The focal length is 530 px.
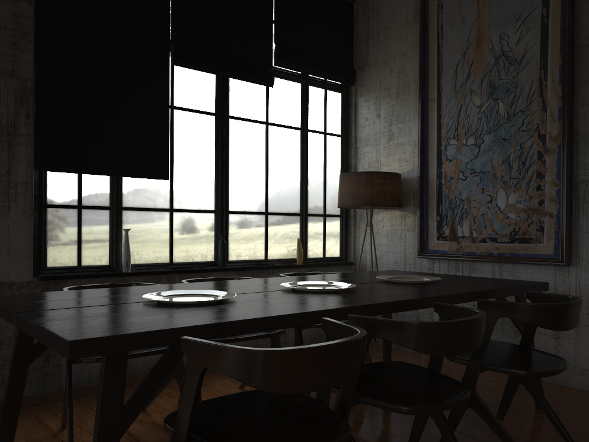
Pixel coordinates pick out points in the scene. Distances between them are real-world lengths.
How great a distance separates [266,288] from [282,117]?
3.13 m

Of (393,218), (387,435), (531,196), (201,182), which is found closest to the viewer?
(387,435)

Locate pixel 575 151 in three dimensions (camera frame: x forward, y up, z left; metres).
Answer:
(4.75, 0.62, -2.54)

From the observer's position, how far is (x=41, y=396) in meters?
4.34

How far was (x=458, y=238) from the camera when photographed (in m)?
5.59

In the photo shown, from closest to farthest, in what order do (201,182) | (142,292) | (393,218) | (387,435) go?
(142,292) → (387,435) → (201,182) → (393,218)

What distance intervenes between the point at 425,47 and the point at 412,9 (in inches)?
21.4

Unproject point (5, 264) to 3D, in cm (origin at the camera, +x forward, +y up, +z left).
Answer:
(425, -35, 234)

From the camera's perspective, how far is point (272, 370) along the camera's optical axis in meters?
1.80

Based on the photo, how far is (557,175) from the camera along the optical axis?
4.80 meters

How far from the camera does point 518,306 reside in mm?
3063

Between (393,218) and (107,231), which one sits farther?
(393,218)

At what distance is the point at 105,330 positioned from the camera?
2.06m

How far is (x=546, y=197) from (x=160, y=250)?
373 cm

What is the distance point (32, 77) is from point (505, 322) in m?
4.89

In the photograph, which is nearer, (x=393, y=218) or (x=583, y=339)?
(x=583, y=339)

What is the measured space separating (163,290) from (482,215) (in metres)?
3.42

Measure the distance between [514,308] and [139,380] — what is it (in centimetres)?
340

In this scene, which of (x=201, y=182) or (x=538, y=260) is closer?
(x=538, y=260)

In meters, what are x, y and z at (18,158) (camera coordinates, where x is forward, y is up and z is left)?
(4.33, 0.51, 2.26)

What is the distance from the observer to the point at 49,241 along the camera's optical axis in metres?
4.56

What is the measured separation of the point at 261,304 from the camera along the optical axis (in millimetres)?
2803

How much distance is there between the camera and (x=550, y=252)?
484 centimetres
